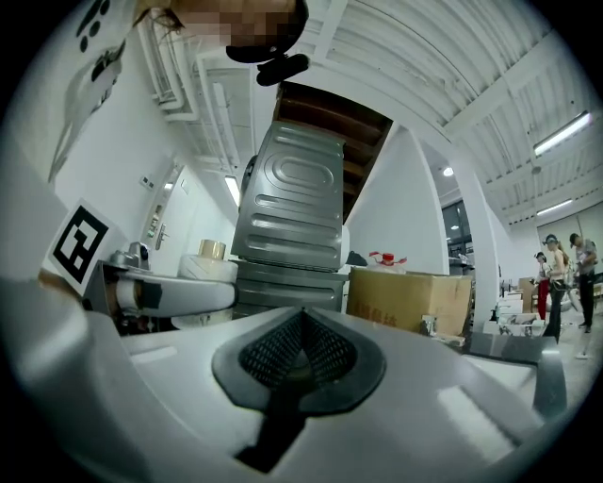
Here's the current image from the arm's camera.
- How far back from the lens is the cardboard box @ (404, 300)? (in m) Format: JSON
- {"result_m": 0.476}
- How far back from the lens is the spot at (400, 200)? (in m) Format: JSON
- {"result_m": 1.176}
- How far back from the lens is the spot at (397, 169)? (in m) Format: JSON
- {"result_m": 1.243}
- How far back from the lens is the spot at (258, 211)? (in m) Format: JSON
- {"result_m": 0.574}
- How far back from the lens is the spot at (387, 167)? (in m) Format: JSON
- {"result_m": 1.383}
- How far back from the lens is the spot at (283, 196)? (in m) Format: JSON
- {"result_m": 0.613}
